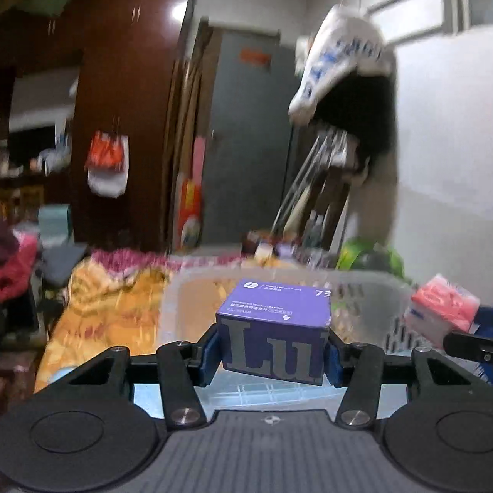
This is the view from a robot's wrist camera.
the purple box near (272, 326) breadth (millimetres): 49
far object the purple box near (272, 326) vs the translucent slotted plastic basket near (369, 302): translucent slotted plastic basket
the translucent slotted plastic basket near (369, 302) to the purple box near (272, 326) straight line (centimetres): 24.9
